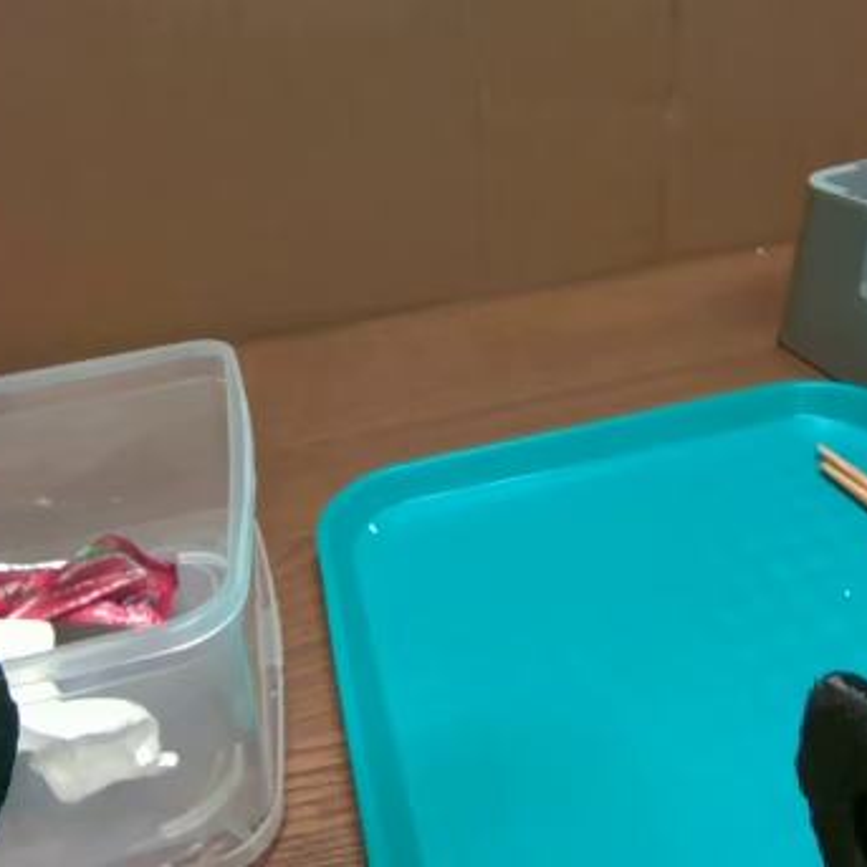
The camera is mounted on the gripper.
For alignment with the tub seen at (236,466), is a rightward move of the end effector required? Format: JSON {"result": false}
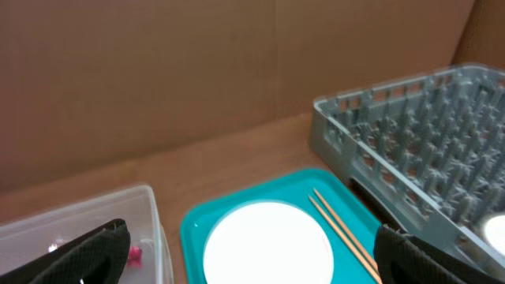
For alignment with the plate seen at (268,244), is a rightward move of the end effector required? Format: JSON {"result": true}
